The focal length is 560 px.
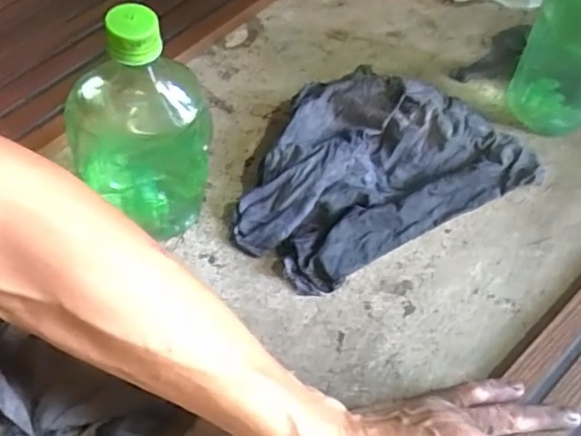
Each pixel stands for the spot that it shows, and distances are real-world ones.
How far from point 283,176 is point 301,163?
1.8 centimetres

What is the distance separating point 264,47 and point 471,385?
1.243 ft

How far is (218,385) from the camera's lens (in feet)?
0.960

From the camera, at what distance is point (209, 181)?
0.490m

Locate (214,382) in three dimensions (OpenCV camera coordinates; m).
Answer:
(-0.040, 0.086, 0.292)

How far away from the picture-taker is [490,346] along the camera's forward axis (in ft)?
1.362

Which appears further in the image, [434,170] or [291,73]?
[291,73]

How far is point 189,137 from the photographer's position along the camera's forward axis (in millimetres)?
397

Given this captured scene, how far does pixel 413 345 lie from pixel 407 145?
0.168m

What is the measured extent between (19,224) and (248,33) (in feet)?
1.315

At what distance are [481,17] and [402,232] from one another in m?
0.279

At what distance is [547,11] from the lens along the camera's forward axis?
17.48 inches

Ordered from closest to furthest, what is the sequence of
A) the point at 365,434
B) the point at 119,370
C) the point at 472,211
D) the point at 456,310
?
1. the point at 119,370
2. the point at 365,434
3. the point at 456,310
4. the point at 472,211

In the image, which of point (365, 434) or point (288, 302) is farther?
point (288, 302)

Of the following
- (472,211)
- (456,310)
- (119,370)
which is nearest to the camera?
(119,370)

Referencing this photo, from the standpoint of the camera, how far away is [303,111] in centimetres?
48.0

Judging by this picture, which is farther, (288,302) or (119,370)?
(288,302)

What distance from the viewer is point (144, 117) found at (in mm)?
359

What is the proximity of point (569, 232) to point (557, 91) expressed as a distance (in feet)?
0.388

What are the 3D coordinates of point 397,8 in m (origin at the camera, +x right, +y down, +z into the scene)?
(0.114, -0.223, 0.597)

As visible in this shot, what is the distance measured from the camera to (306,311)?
0.429 metres

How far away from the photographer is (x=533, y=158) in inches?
18.83

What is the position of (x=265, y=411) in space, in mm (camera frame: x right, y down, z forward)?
(-14, 105, 306)
